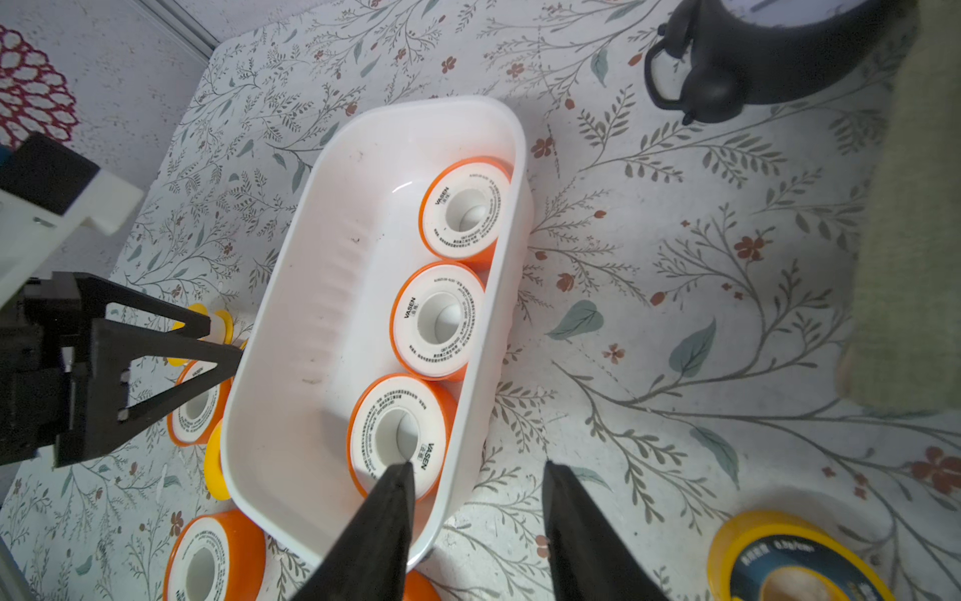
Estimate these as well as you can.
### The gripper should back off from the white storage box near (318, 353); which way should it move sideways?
right

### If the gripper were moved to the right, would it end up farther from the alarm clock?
no

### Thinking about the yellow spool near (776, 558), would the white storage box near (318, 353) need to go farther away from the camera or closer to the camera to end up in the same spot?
closer

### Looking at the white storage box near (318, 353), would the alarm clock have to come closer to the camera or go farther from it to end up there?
farther

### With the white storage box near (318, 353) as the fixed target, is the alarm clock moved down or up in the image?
down

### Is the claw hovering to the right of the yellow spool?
no

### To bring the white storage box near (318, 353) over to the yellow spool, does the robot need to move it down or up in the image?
down

